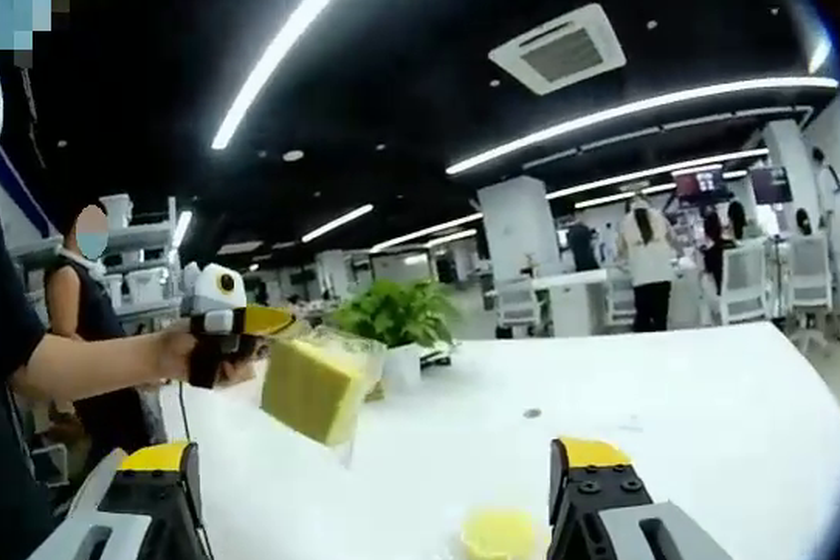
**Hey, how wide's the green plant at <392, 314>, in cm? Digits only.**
17.3

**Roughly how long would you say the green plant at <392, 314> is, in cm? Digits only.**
36.1

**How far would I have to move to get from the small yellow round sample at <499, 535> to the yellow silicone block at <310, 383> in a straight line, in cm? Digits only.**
24.6

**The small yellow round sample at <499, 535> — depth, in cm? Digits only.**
25.0

